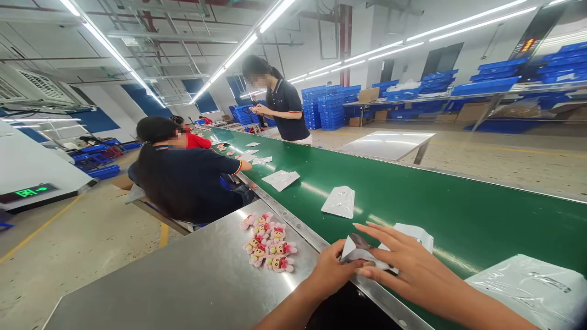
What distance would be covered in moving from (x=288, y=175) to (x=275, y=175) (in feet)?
0.30

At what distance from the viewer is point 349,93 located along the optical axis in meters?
3.69

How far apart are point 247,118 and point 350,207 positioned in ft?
15.86

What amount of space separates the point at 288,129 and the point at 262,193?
84.7 centimetres

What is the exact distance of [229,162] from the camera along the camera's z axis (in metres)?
0.76

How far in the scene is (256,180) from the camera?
813 mm

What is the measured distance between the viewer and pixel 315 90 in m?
3.39

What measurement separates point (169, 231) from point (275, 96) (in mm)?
2106

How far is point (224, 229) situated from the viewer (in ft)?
1.68

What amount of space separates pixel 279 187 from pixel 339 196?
0.28 meters

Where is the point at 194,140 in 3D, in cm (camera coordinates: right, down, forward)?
(-92.0, -36.4, 139.7)

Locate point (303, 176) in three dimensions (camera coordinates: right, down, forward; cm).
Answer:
(12.6, 9.2, 131.1)

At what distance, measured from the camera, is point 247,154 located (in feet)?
3.89

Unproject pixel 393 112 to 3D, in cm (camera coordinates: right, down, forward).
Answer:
(267.1, -189.5, 366.9)

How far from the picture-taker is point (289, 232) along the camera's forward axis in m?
0.45

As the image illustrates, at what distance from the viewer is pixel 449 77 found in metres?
3.18

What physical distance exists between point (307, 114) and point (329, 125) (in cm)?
74.1

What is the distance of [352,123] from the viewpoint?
3.93 meters
